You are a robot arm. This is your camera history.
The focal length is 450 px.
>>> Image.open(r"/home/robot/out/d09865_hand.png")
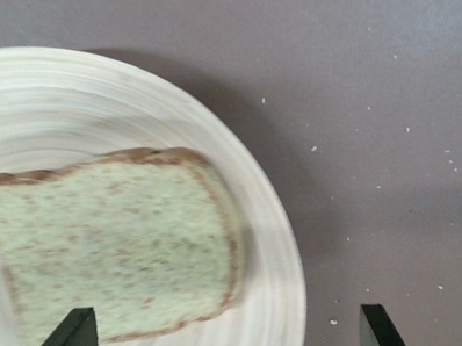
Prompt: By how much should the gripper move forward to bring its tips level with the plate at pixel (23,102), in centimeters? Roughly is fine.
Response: 9 cm.

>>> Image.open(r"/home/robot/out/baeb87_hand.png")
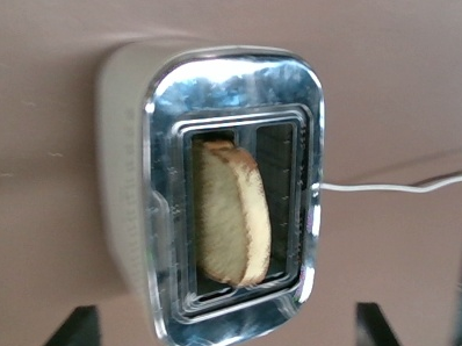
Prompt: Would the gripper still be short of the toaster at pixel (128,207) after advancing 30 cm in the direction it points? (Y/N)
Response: N.

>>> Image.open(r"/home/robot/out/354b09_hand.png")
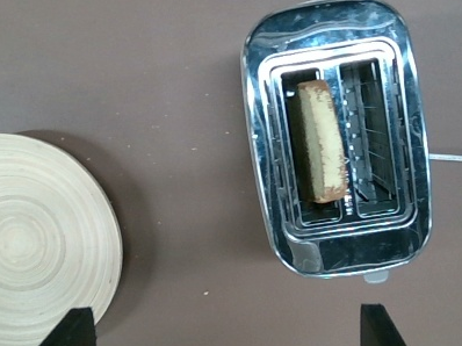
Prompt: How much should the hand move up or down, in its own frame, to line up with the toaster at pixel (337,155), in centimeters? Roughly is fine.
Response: Up: 3 cm.

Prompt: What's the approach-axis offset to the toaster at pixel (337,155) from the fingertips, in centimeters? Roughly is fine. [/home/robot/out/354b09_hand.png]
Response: 19 cm.

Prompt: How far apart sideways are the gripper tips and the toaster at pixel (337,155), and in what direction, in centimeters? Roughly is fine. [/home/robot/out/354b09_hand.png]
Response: Right: 7 cm.

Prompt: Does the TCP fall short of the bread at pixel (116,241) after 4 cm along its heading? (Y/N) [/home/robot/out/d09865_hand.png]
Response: Y.

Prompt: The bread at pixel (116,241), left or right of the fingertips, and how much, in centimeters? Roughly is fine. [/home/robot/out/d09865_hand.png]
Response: Left: 6 cm.

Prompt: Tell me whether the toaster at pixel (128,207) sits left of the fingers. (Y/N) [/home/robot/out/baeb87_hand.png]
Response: Y.

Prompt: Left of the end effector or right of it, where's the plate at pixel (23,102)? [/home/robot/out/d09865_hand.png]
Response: Left.

